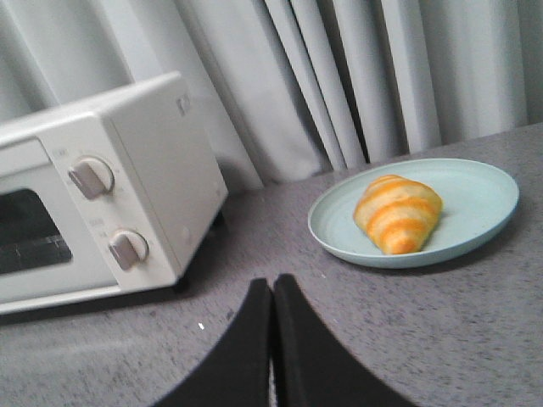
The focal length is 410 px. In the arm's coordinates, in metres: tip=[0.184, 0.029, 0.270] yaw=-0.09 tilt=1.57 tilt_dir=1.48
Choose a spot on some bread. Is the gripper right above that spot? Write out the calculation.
Bread: at (397, 213)
Where the gripper would land: below the picture
Error right in the picture: about 0.083 m
Error up in the picture: about 0.248 m
Picture right, in the arm's axes = (cos(yaw), sin(yaw)) = (cos(-0.09), sin(-0.09)) = (0.996, -0.090)
Picture up, in the arm's axes = (-sin(yaw), cos(yaw)) = (0.090, 0.996)
Move = error right * picture right + error up * picture up = 0.083 * (0.996, -0.090) + 0.248 * (0.090, 0.996) = (0.105, 0.240) m
Goal = tip + move = (0.184, 0.029) + (0.105, 0.240) = (0.289, 0.269) m
Length of the move = sqrt(0.105^2 + 0.240^2) = 0.262 m
Lined up (within 0.02 m)? 0.262 >= 0.02, so no
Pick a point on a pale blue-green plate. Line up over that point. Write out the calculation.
Pale blue-green plate: at (476, 182)
Where the gripper would land: below the picture
Error right in the picture: about 0.180 m
Error up in the picture: about 0.315 m
Picture right, in the arm's axes = (cos(yaw), sin(yaw)) = (cos(-0.09), sin(-0.09)) = (0.996, -0.090)
Picture up, in the arm's axes = (-sin(yaw), cos(yaw)) = (0.090, 0.996)
Move = error right * picture right + error up * picture up = 0.180 * (0.996, -0.090) + 0.315 * (0.090, 0.996) = (0.208, 0.298) m
Goal = tip + move = (0.184, 0.029) + (0.208, 0.298) = (0.392, 0.327) m
Length of the move = sqrt(0.208^2 + 0.298^2) = 0.363 m
Lined up before moving (within 0.02 m)? 0.363 >= 0.02, so no
